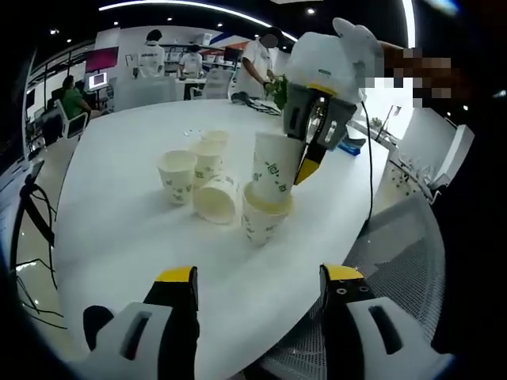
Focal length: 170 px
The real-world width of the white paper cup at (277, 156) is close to 0.05 m.
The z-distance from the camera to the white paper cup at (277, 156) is 0.19 m.
